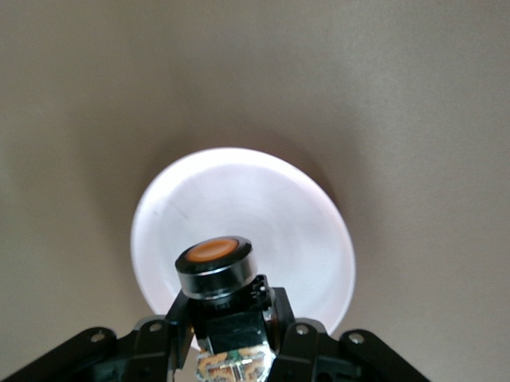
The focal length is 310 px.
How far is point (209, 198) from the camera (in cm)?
25.5
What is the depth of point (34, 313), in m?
0.340
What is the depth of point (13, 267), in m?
0.334
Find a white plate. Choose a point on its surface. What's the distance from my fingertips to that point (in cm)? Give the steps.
Where the fingertips would meet: at (236, 304), depth ≈ 16.4 cm
White plate: at (225, 191), depth ≈ 25.0 cm
Forward = object depth − fingertip depth = 25.0 − 16.4 = 8.6 cm
Right of the fingertips ≈ -1.4 cm
Down from the fingertips ≈ -6.1 cm
Distance = √(forward² + right² + down²) = √(8.6² + (-1.4)² + (-6.1)²) = 10.6 cm
